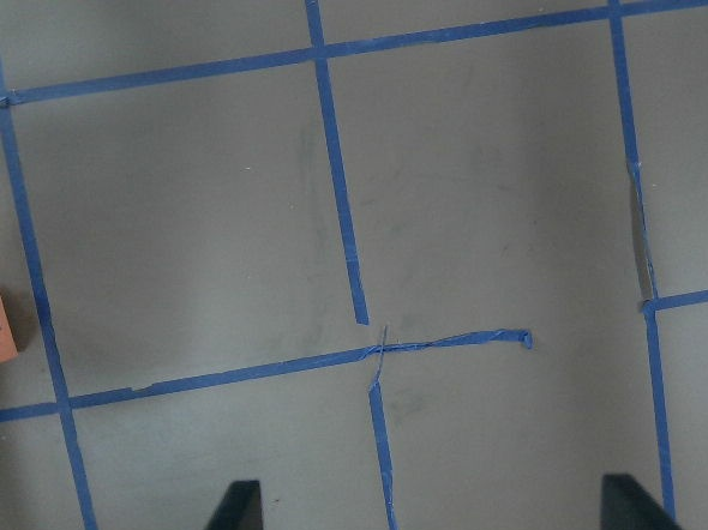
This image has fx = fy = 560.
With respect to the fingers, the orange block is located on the left.
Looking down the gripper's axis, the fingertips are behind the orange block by 24.2 centimetres.
